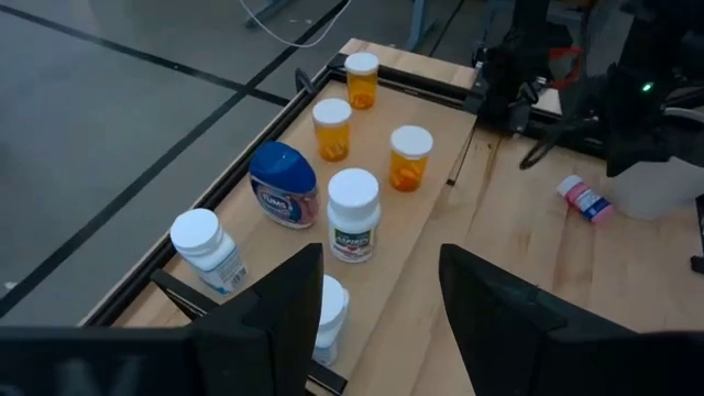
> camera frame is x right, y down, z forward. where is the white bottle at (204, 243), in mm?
(-120, 34, 285)
